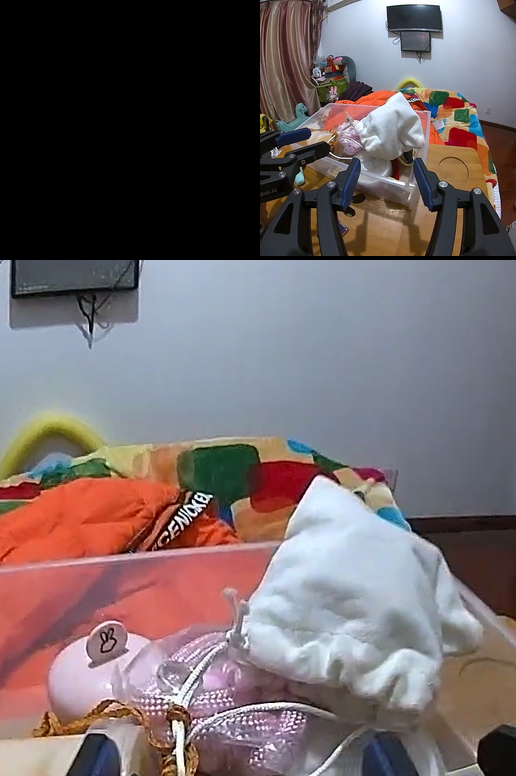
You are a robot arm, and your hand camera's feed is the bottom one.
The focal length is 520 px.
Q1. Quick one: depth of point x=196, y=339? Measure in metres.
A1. 1.71 m

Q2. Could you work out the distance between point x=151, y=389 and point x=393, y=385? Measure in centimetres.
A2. 95 cm

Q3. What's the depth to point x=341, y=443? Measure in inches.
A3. 81 in

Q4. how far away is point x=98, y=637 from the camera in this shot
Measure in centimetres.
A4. 21 cm

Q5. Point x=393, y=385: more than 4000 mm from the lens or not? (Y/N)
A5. N

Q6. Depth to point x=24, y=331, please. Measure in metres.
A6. 1.50 m

